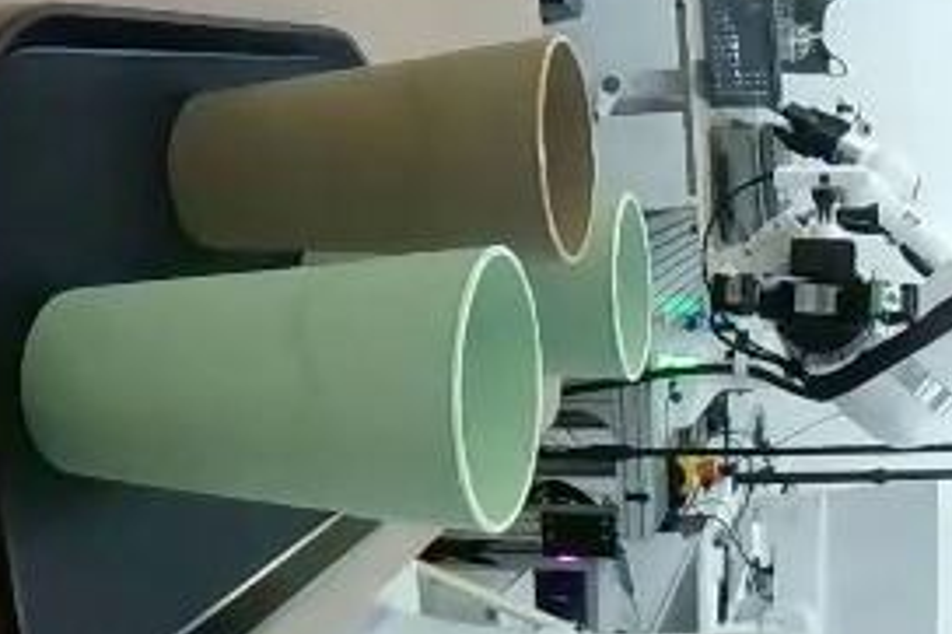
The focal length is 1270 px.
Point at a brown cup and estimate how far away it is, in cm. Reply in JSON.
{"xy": [453, 148], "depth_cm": 44.3}
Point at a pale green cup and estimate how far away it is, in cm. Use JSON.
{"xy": [369, 387], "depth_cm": 35.7}
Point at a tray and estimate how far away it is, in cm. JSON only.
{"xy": [127, 586], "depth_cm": 45.6}
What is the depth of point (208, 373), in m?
0.376
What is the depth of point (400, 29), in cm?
72.2
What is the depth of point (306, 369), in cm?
36.4
